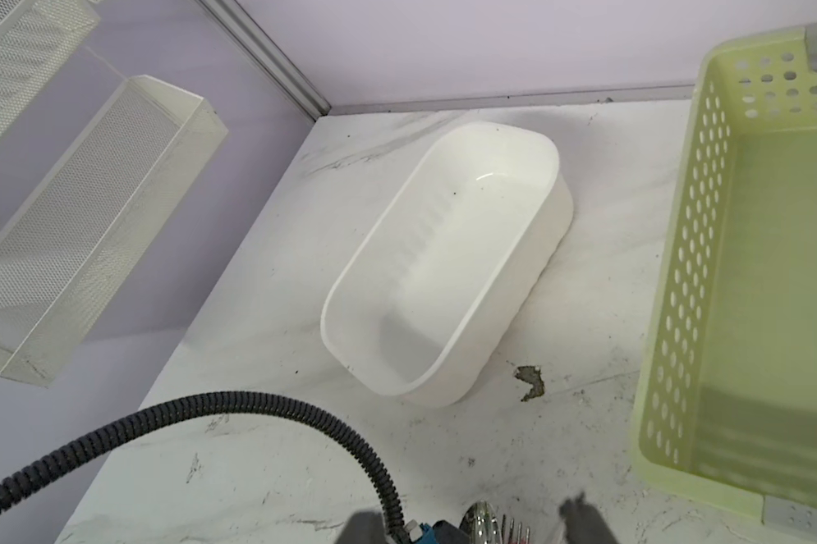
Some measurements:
Let me know the length of the white tub located at x=434, y=284. [m] Roughly is fine. Answer: Approximately 0.26 meters
From the camera, how far is the white tub located at x=434, y=284? [m] Roughly is fine. Answer: Approximately 0.54 meters
